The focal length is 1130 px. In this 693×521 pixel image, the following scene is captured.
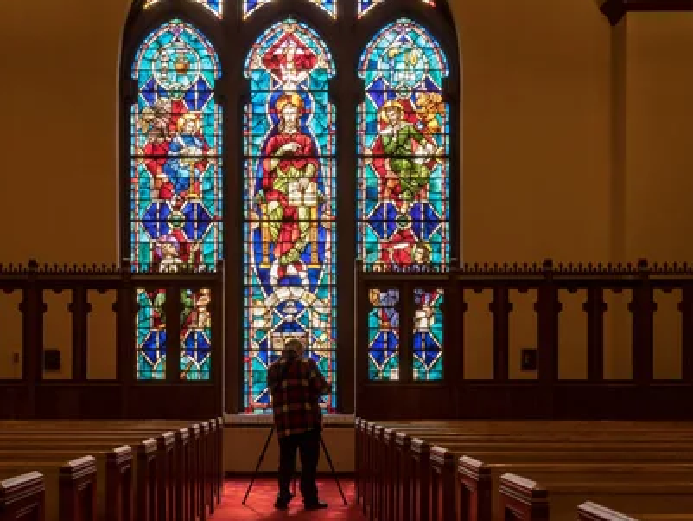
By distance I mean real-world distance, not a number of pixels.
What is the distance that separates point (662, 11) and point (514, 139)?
207 cm

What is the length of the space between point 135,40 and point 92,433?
776 centimetres

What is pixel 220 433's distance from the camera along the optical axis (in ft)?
31.5

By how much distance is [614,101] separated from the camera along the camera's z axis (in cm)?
1269

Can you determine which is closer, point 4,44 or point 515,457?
point 515,457

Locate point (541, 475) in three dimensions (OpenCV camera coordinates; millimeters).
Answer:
(676, 743, 3970)

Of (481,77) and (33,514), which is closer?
(33,514)

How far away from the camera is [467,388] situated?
927 centimetres

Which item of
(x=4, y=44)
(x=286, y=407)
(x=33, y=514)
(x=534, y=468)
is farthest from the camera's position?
(x=4, y=44)

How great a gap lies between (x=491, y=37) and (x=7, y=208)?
5.77 metres

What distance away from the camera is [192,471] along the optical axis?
733 cm

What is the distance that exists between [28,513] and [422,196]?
10141 mm

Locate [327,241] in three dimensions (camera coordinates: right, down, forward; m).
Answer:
(-0.22, -0.22, 13.21)

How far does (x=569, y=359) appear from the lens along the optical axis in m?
12.5

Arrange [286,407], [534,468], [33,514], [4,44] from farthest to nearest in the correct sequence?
1. [4,44]
2. [286,407]
3. [534,468]
4. [33,514]

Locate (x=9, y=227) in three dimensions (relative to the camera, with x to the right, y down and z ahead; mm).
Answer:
(-3746, -363, 12354)

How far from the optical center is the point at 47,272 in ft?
31.1

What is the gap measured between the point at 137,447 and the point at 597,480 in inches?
87.0

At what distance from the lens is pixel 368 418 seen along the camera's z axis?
9382 millimetres

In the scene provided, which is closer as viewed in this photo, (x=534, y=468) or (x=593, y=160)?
(x=534, y=468)

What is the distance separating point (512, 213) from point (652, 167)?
1568 mm

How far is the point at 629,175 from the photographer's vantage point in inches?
483

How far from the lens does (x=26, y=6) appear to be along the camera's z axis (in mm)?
12539
